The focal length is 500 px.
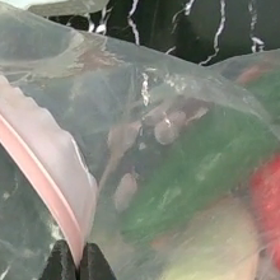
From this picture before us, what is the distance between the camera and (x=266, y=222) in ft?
1.10

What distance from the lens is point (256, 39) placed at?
1.391 feet

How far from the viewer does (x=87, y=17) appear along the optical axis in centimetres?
47.1

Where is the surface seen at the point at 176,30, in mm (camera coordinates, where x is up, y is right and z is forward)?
(93, 30, 444)

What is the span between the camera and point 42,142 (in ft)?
0.46

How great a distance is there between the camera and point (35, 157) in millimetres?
130

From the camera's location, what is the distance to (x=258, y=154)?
330 millimetres

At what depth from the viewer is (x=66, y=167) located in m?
0.14

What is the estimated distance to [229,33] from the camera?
0.43 m

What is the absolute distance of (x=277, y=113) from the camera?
0.35 m
